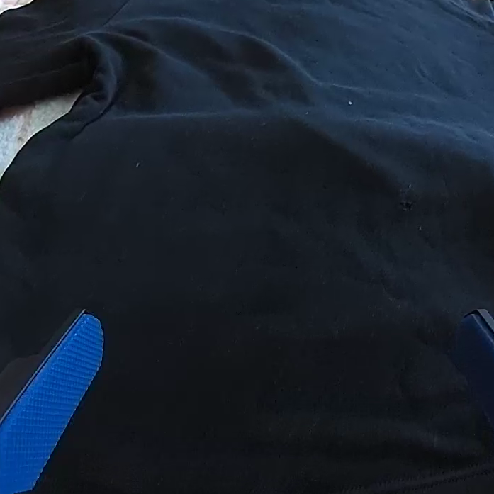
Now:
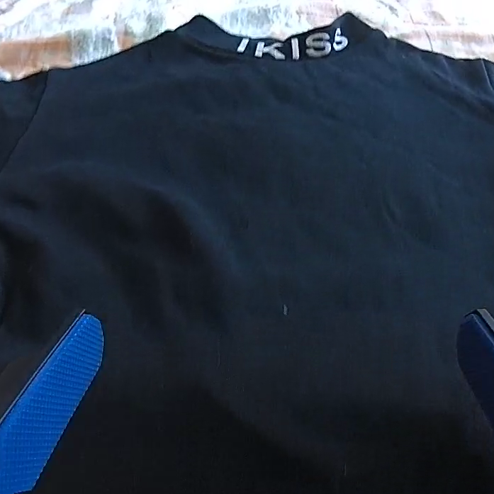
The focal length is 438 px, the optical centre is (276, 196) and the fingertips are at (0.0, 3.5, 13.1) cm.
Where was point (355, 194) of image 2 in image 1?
[394, 58]
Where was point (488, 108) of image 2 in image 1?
out of view
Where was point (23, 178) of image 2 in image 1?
[132, 22]
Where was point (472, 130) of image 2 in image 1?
[481, 38]
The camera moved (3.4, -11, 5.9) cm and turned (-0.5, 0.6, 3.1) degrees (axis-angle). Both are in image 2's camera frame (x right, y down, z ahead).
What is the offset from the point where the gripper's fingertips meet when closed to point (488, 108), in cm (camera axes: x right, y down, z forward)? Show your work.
Match in image 1: out of view, so can't triangulate
Depth by eye: about 30.6 cm
Right of the camera: about 16.4 cm
Down from the camera: about -6.9 cm
Offset = (right, down, depth) - fingertips = (16.4, -6.9, 30.6) - (0.0, 3.5, 13.1) = (16.4, -10.4, 17.5) cm
Between the fingers? no
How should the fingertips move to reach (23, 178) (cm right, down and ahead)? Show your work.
Match in image 1: (132, 22)
Lens distortion: too large to triangulate
Depth by eye: about 22.2 cm
Right of the camera: about -14.6 cm
Down from the camera: about -1.1 cm
Offset = (right, down, depth) - fingertips = (-14.6, -1.1, 22.2) - (0.0, 3.5, 13.1) = (-14.6, -4.6, 9.1) cm
Between the fingers? no
